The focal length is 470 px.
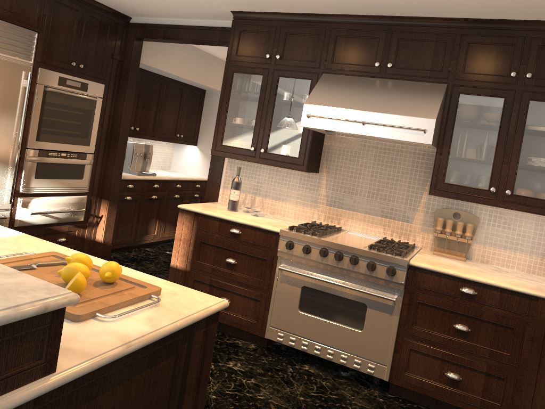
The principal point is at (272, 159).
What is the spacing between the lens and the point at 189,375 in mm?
1572

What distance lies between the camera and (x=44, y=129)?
4192 millimetres

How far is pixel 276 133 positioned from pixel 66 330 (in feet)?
8.99

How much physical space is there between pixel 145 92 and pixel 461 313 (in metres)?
4.28

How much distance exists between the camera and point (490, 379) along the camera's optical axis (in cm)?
284

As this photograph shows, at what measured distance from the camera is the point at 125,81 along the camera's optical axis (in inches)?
193

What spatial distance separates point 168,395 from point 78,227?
3613 mm

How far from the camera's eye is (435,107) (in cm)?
313

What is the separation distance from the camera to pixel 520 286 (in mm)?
2799

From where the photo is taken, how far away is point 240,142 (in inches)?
157

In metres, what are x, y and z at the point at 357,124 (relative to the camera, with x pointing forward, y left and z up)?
(3.26, -0.59, 0.25)

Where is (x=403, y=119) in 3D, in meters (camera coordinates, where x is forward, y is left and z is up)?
(3.13, -0.87, 0.27)

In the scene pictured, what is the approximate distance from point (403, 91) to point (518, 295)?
1497mm

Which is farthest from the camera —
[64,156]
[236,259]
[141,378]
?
[64,156]

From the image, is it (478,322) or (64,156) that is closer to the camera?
(478,322)

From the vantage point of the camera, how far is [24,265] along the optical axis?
1.63 m

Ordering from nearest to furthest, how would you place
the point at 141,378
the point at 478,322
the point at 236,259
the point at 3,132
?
the point at 141,378 → the point at 478,322 → the point at 236,259 → the point at 3,132

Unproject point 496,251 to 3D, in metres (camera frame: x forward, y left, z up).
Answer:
(3.39, -1.62, -0.66)

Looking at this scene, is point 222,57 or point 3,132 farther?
point 222,57

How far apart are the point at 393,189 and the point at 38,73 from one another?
3.16m

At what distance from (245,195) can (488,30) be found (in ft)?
7.27

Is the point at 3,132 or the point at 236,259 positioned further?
the point at 3,132

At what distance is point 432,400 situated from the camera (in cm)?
302
